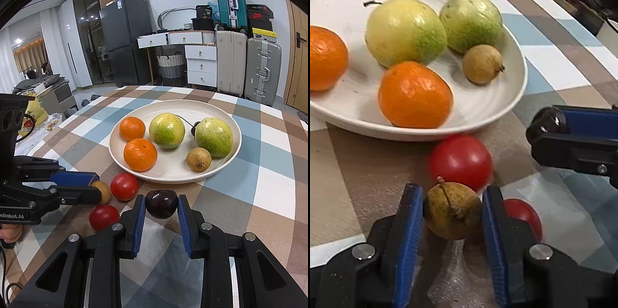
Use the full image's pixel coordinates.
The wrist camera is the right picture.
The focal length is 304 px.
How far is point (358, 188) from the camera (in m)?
0.144
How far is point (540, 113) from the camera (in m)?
0.172
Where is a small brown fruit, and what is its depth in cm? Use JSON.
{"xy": [483, 64], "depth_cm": 21.0}
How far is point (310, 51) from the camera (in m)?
0.148
